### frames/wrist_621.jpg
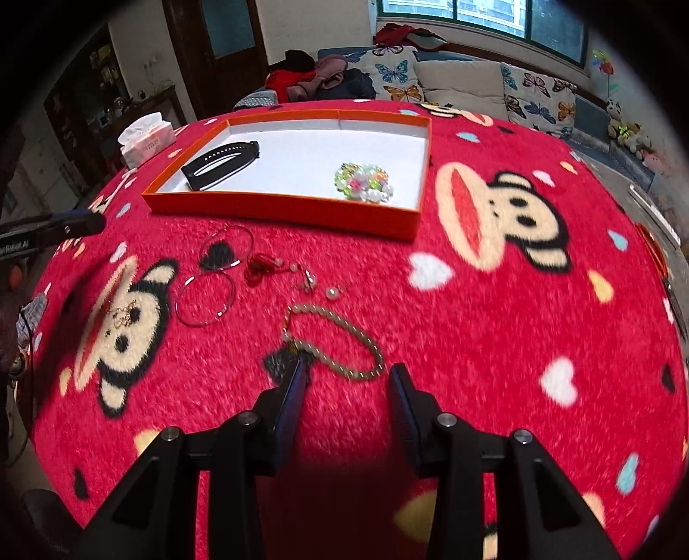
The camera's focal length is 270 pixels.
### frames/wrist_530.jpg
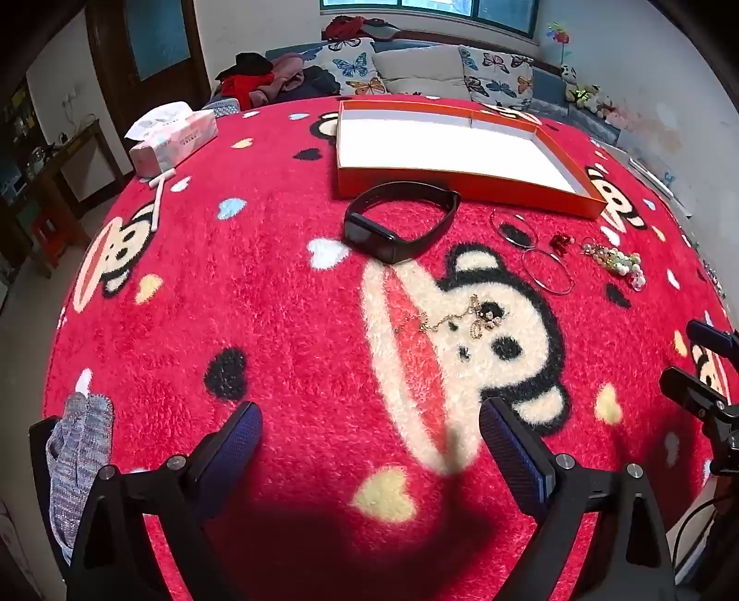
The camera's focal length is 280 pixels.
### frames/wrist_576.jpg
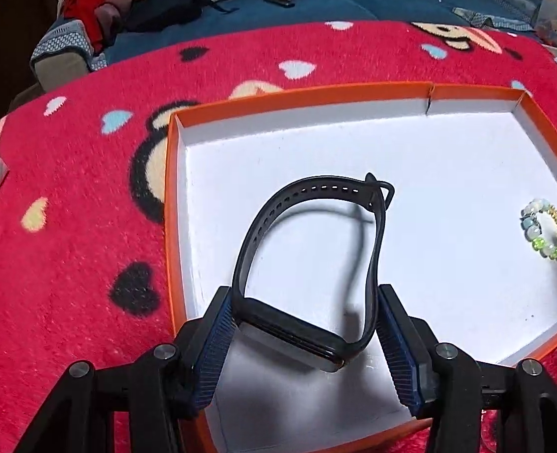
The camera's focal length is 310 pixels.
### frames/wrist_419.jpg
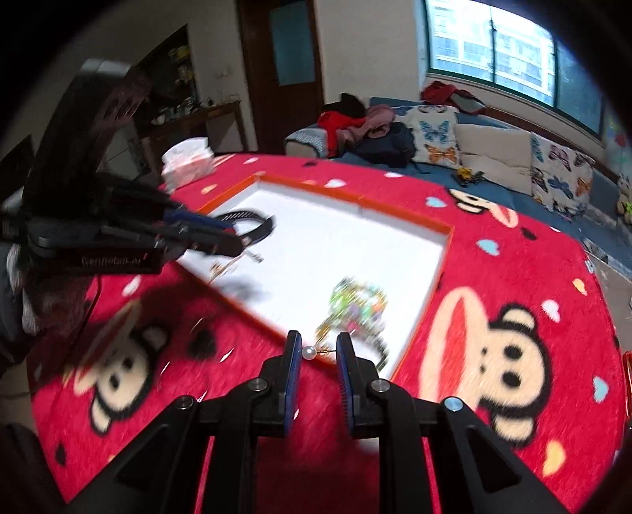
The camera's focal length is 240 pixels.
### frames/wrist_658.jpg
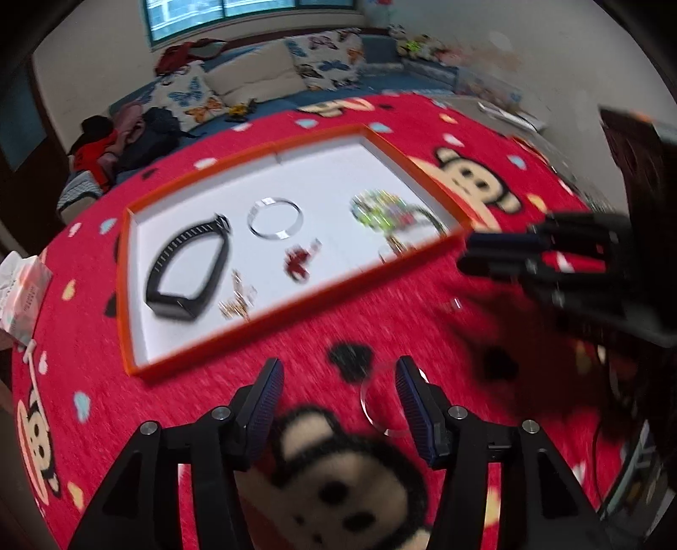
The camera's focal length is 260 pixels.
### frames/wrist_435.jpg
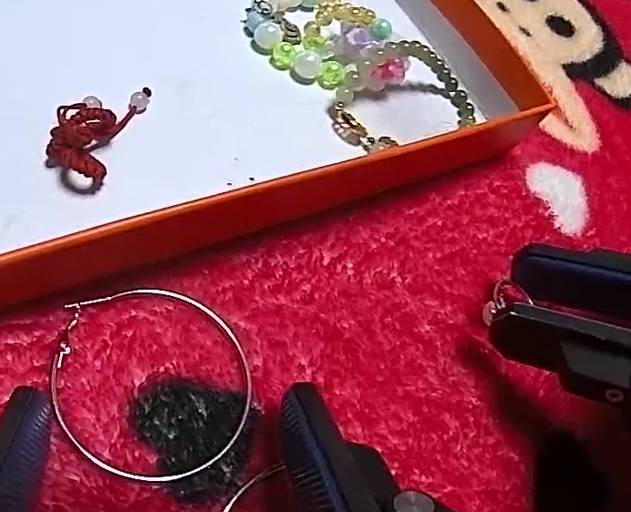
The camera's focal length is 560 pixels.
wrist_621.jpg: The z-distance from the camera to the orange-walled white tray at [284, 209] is 19.3 centimetres.
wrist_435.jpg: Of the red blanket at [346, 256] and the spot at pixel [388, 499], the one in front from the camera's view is the spot at pixel [388, 499].
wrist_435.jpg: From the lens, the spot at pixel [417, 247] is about 17.3 centimetres away.
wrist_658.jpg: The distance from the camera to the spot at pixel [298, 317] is 18.3 centimetres.
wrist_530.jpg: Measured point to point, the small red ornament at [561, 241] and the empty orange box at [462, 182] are 10.6 centimetres apart.
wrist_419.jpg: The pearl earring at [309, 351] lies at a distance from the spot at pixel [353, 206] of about 21.4 centimetres.
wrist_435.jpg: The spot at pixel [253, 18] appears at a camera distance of 18.3 centimetres.
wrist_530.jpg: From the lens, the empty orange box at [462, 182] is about 21.3 centimetres away.
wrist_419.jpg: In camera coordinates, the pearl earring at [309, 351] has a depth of 13.1 centimetres.
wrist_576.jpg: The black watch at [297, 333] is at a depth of 10.2 centimetres.
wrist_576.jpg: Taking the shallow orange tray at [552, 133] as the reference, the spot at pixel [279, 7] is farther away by 83.2 centimetres.
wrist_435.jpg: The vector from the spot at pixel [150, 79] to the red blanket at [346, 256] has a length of 8.2 centimetres.
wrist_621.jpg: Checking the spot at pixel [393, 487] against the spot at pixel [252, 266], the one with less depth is the spot at pixel [393, 487].
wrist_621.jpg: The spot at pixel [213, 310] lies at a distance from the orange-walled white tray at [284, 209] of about 9.3 centimetres.
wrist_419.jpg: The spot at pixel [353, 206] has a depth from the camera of 29.6 centimetres.
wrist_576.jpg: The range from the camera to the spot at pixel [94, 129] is 22.3 centimetres.
